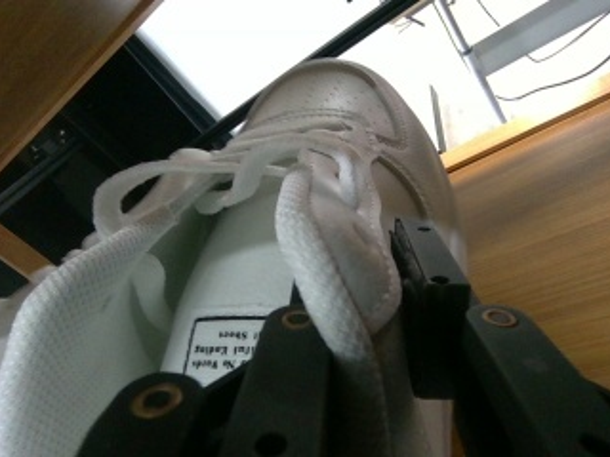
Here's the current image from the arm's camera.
- camera range to the spot at pixel x=229, y=286: 108 mm
- depth reading for the spot at pixel x=502, y=317: 70 mm
- estimated depth of the spot at pixel x=243, y=345: 95 mm
- farther target (the spot at pixel x=243, y=75, the spot at pixel x=565, y=79): the spot at pixel x=565, y=79
